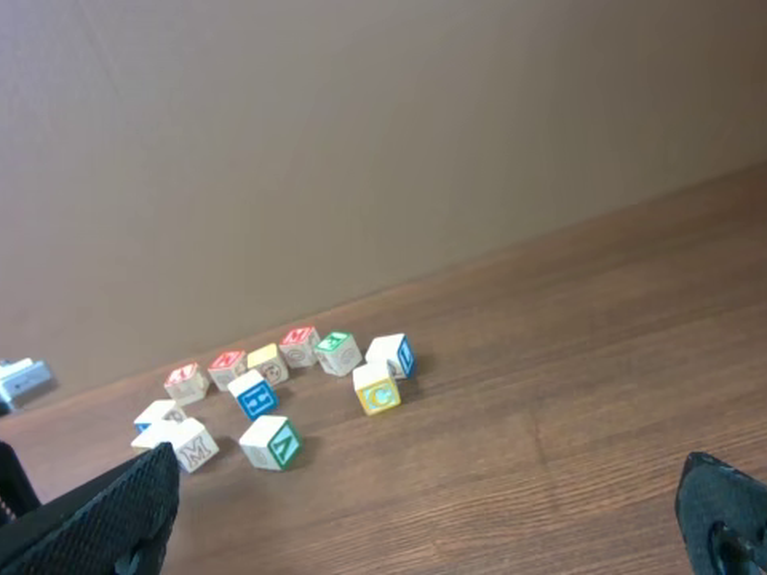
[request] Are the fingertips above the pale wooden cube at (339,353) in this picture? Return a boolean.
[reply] False.
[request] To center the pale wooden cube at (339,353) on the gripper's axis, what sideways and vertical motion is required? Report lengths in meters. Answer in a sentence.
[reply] To line the gripper up with the pale wooden cube at (339,353) in its own frame, it should move 0.086 m to the left and 0.191 m down.
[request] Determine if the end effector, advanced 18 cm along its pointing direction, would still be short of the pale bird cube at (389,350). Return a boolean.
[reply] True
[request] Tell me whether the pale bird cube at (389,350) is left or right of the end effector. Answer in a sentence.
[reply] Compared with the jaws, the pale bird cube at (389,350) is off to the left.
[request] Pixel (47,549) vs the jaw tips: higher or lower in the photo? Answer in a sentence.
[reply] In the photo, pixel (47,549) appears lower than the jaw tips.
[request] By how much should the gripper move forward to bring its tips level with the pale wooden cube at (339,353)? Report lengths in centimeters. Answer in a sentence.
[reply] Along the tool axis, the pale wooden cube at (339,353) sits beyond the tool tip by 34.7 cm.
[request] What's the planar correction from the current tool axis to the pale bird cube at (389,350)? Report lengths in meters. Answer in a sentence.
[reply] To center the pale bird cube at (389,350) on the tool axis, the gripper moves 0.036 m to the left and 0.168 m down.
